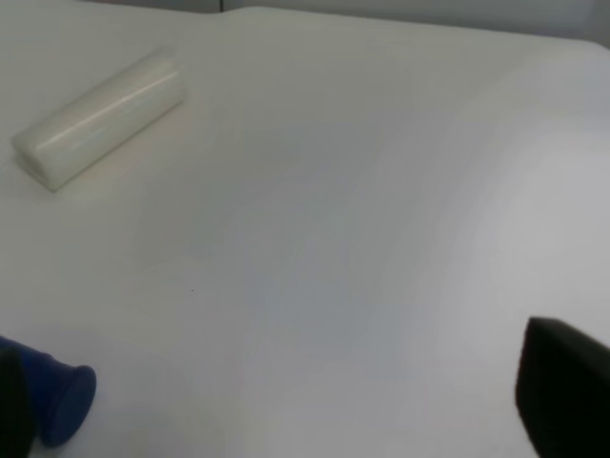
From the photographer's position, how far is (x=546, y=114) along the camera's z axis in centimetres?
54.1

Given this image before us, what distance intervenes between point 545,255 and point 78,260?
13.66 inches

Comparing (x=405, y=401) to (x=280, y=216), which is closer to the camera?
(x=405, y=401)

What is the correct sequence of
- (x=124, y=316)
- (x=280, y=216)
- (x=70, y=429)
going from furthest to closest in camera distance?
1. (x=280, y=216)
2. (x=124, y=316)
3. (x=70, y=429)

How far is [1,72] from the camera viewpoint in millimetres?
537

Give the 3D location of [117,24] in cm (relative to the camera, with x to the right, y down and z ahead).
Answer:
(-19.2, -21.6, 58.8)

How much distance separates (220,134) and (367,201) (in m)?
0.142

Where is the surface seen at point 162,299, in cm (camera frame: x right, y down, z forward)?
(-10.3, 4.0, 41.0)

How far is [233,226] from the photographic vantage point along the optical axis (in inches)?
17.68

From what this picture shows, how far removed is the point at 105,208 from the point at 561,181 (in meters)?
0.371

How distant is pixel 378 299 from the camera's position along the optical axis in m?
0.418

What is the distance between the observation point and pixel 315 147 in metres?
0.502

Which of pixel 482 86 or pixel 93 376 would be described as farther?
pixel 482 86

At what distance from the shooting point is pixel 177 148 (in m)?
0.493

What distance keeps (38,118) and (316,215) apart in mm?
255

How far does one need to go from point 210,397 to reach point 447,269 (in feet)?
0.636

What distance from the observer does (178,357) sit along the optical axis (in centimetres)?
38.6

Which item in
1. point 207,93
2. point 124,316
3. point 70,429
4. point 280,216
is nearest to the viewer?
point 70,429

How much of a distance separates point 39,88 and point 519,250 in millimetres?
433

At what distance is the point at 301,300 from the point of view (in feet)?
1.360

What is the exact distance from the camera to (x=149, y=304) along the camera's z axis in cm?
40.7

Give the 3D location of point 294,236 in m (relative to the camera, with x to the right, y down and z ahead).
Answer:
(-0.013, -0.004, 0.447)

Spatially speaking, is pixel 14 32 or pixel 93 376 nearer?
pixel 93 376
